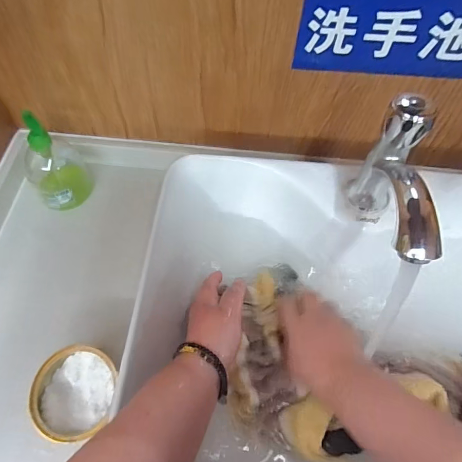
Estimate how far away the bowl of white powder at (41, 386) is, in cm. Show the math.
Endpoints: (72, 345), (72, 443)
Actual size ≈ 11.4 cm
Size in pixels = 443 - 345 = 98 px
Focal length ≈ 380 px
Distance from the camera = focal length × actual size / size in pixels = 380 × 11.4 / 98 = 44.2 cm
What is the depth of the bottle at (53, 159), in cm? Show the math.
Endpoints: (22, 111), (80, 205)
Actual size ≈ 16.4 cm
Size in pixels = √((80 - 22)² + (205 - 111)²) = 110 px
Distance from the camera = focal length × actual size / size in pixels = 380 × 16.4 / 110 = 56.7 cm
